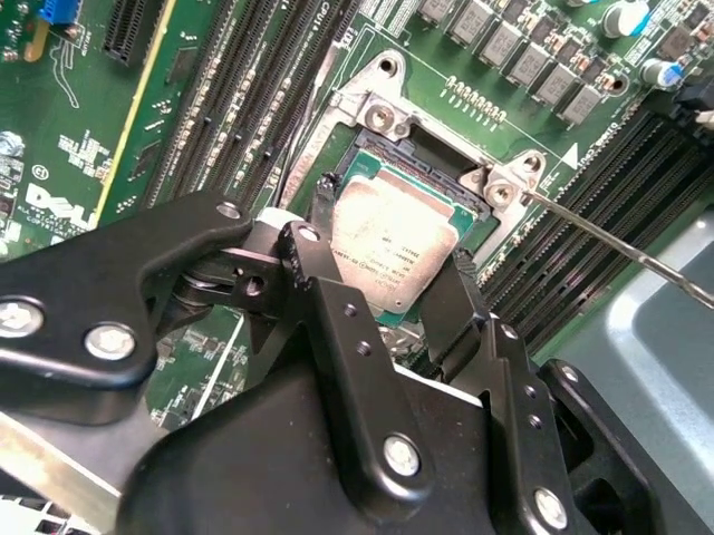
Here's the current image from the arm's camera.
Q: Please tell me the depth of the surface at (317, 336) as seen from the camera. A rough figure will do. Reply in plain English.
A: From the lens, the surface at (317, 336) is about 8 centimeters away.
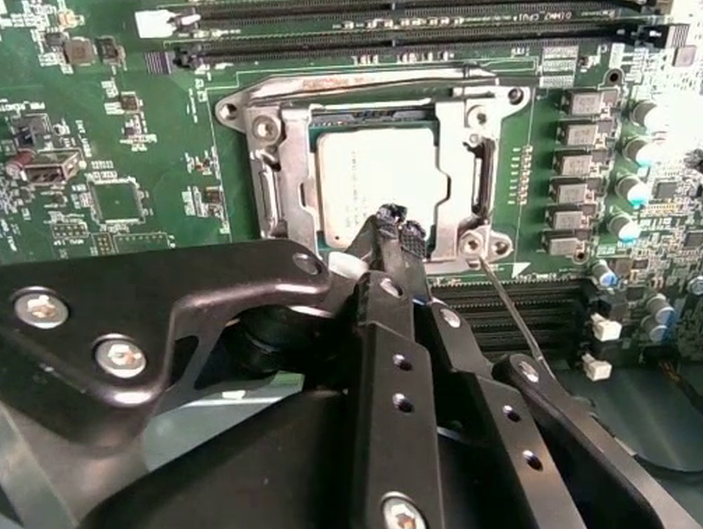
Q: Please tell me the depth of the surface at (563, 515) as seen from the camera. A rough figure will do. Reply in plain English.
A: From the lens, the surface at (563, 515) is about 8 centimeters away.
